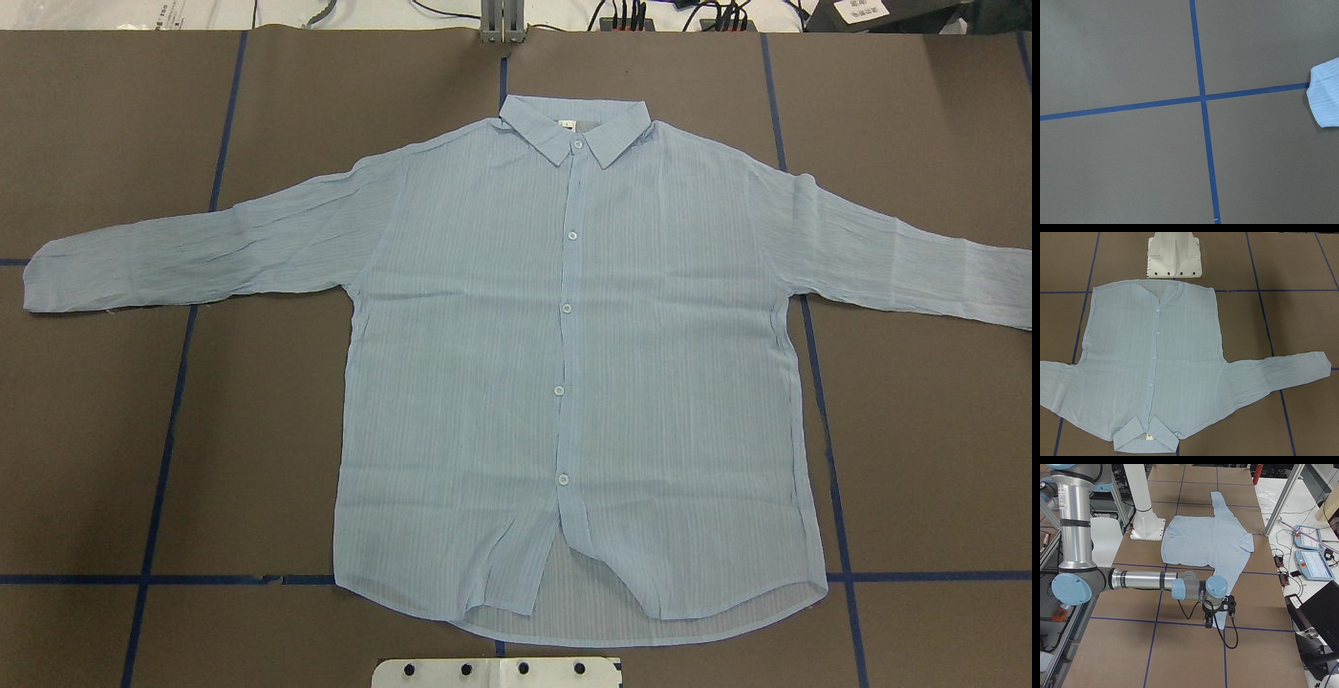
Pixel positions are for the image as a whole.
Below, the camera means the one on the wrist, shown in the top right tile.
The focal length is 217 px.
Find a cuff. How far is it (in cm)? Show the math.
Position in the image: (1326, 93)
Endpoints: (1322, 63), (1322, 127)
Apparent size = 127 - 63 = 64 px
Real size: about 11.0 cm
Depth = focal length * real size / apparent size = 217 * 11.0 / 64 = 37.3 cm
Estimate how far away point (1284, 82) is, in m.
0.377
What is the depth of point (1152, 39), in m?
0.403
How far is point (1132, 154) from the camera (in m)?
0.385
